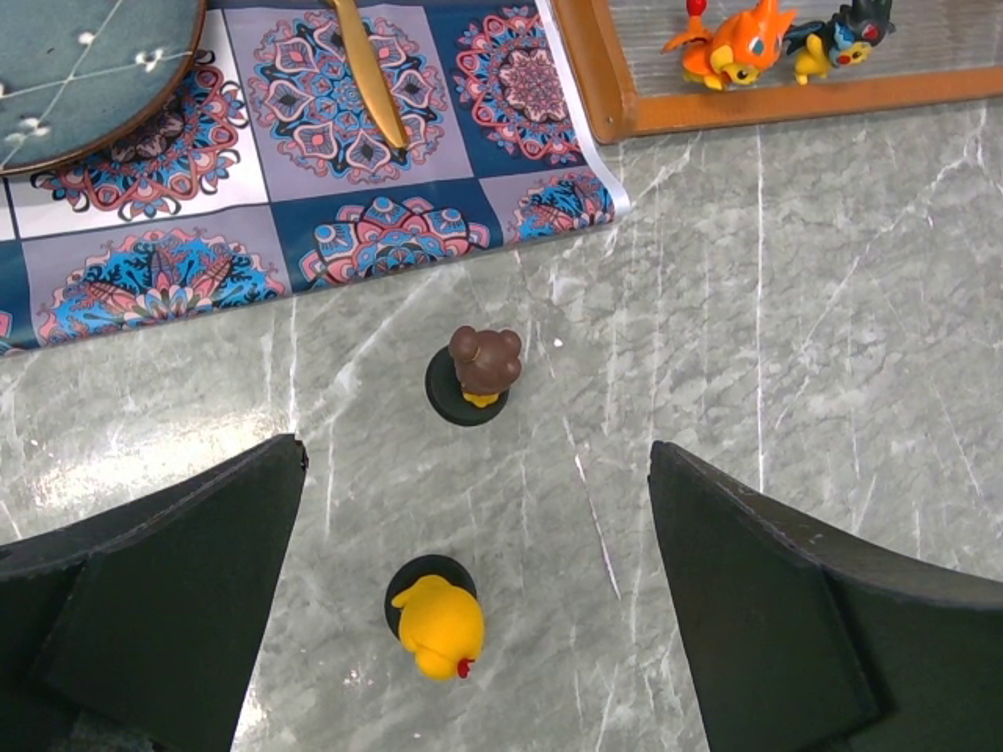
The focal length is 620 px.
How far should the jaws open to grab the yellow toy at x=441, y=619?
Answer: approximately 0.037 m
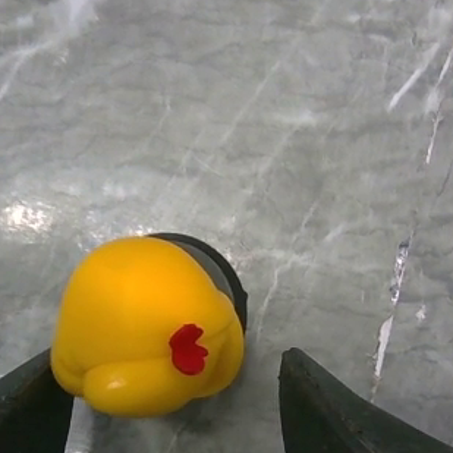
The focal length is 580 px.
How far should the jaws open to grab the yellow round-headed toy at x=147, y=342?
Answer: approximately 0.039 m
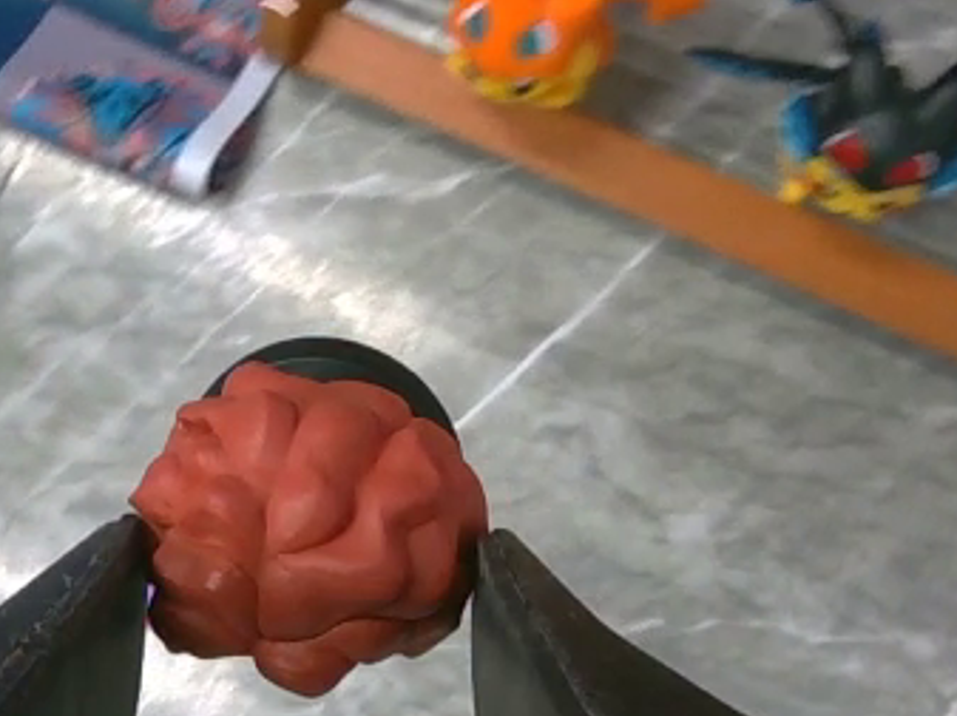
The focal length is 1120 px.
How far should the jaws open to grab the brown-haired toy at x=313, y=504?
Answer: approximately 0.040 m
